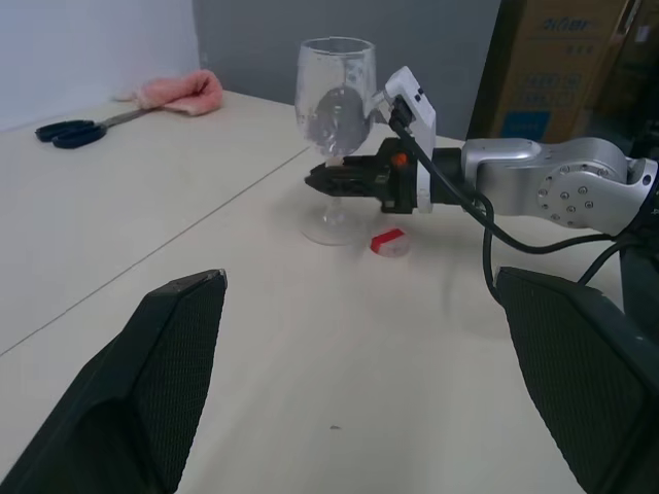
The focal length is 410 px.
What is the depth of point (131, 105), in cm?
66.9
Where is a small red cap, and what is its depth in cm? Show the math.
Position in the image: (389, 242)
Endpoints: (383, 231), (396, 256)
Size in the image = √((396 − 383)² + (256 − 231)²) = 28 px
True size ≈ 2.7 cm
Distance from the camera = focal length × true size ÷ size in the image = 410 × 2.7 ÷ 28 = 39.5 cm
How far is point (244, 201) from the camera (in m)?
0.434
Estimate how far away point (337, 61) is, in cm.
28.2
